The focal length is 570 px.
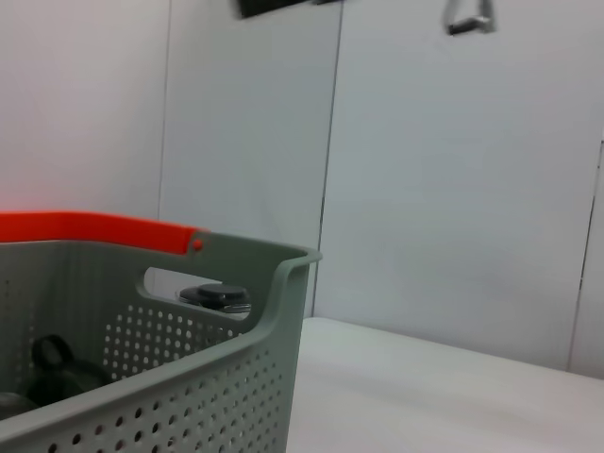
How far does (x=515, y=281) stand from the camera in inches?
32.36

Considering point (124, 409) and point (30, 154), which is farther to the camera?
point (30, 154)

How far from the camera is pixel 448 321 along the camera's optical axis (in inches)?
34.01

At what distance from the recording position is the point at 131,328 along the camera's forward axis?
1.574ft

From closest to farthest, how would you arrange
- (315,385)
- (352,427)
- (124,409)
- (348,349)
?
(124,409), (352,427), (315,385), (348,349)

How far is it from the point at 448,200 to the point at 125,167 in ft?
1.600

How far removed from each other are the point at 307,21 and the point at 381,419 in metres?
0.534

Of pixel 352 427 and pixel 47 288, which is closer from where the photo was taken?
pixel 47 288

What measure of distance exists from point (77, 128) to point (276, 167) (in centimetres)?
32.6

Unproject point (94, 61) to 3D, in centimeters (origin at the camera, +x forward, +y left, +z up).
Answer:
(50.4, 17.5, 14.6)

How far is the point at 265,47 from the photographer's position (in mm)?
723

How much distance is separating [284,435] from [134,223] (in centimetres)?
21.5

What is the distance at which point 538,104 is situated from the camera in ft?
2.588

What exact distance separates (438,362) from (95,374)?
0.465 metres

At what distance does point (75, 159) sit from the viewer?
1.642 feet

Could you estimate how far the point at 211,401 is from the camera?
0.288 meters

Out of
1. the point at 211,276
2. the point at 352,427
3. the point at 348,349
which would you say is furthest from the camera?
the point at 348,349

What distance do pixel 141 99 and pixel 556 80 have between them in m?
0.549

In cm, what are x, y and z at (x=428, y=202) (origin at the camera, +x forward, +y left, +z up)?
(85.9, -19.8, 4.1)

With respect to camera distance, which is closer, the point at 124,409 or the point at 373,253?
the point at 124,409

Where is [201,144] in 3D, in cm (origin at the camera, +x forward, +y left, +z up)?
(64.1, 10.5, 9.5)

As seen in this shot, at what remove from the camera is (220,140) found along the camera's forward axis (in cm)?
66.9

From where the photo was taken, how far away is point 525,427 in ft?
1.935
